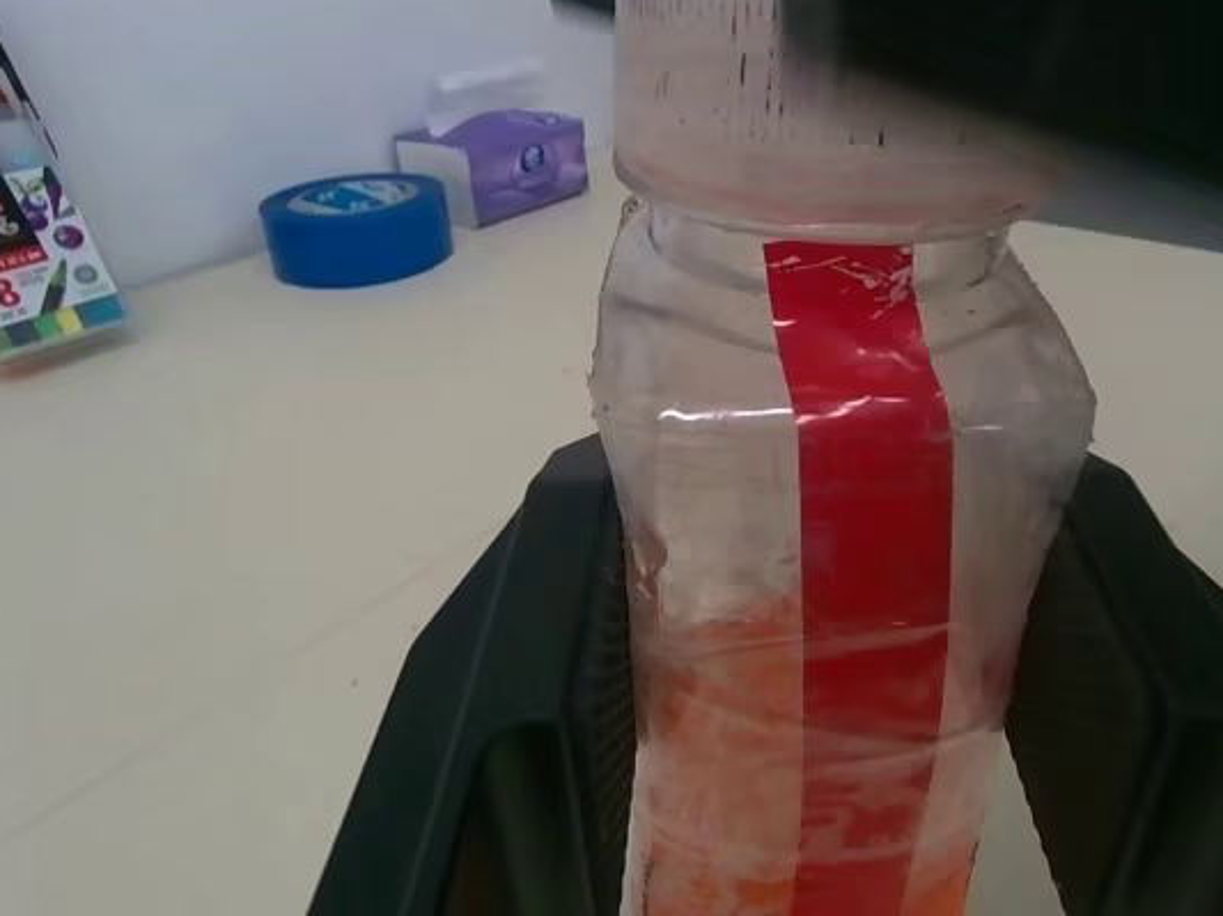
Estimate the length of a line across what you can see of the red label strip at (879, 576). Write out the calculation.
Real size ≈ 1.1 cm
Endpoints: (804, 580), (948, 574)
Apparent size = √((948 − 804)² + (580 − 574)²) = 144 px
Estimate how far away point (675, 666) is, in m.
0.072
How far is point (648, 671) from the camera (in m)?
0.074
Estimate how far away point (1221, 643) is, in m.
0.062
